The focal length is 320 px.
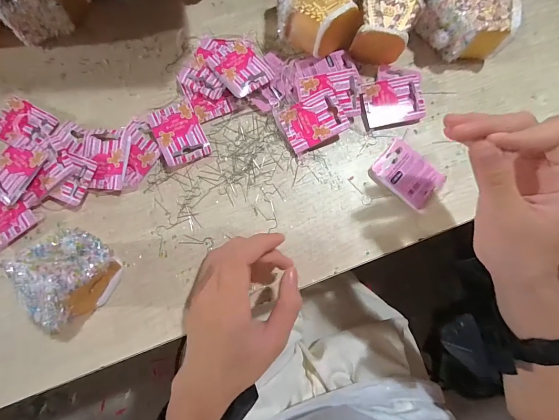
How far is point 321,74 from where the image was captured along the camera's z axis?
31.7cm

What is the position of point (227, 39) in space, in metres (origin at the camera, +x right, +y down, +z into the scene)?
(-0.055, -0.178, 0.326)

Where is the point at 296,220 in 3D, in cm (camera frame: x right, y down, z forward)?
(1.5, 0.9, 30.7)

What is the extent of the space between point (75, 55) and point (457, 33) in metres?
0.389

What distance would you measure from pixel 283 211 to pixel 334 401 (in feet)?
0.762

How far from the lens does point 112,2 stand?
1.090 feet

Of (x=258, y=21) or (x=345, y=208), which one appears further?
(x=258, y=21)

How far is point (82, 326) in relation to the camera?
0.891 ft

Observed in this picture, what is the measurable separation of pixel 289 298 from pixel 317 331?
21.8 centimetres

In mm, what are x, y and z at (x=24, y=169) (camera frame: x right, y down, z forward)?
(-234, -37, 275)

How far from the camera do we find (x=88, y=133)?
295 mm

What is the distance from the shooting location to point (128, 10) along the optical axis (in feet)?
1.100

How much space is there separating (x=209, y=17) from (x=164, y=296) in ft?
0.975

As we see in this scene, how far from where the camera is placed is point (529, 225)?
0.714ft

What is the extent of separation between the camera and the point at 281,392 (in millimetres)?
400

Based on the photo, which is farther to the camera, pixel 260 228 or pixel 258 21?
pixel 258 21

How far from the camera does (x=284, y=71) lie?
32.9 centimetres

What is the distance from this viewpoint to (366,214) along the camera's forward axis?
0.316m

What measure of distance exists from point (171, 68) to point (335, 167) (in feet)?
0.661

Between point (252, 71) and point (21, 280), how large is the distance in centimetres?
25.9
